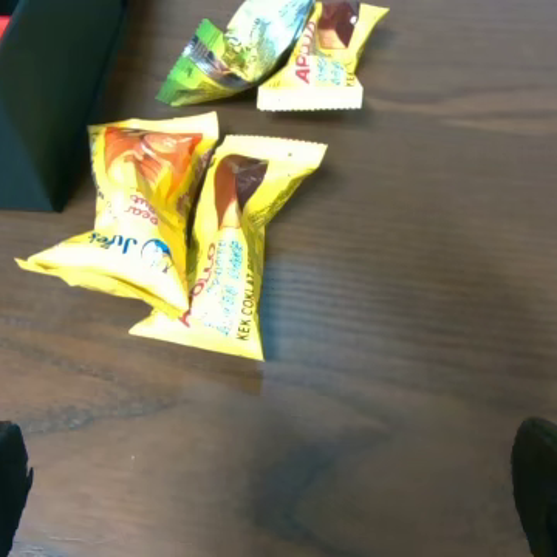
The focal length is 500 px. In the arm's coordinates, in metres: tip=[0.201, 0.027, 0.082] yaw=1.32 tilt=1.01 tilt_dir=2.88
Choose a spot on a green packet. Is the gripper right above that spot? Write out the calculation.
Green packet: at (229, 59)
Where the gripper would land: (254, 526)
Offset right in the picture ≈ -0.017 m
Offset up in the picture ≈ 0.212 m
Picture right, in the arm's axes = (cos(yaw), sin(yaw)) = (cos(1.32), sin(1.32)) = (0.248, 0.969)
Picture up, in the arm's axes = (-sin(yaw), cos(yaw)) = (-0.969, 0.248)
Move = offset right · picture right + offset up · picture up = -0.017 · (0.248, 0.969) + 0.212 · (-0.969, 0.248) = (-0.210, 0.036) m
New position = tip + move = (0.201, 0.027) + (-0.210, 0.036) = (-0.009, 0.063) m
Length of the move = √((-0.210)² + 0.036²) = 0.213 m
Lined up (within 0.02 m)? 0.213 ≥ 0.02, so no
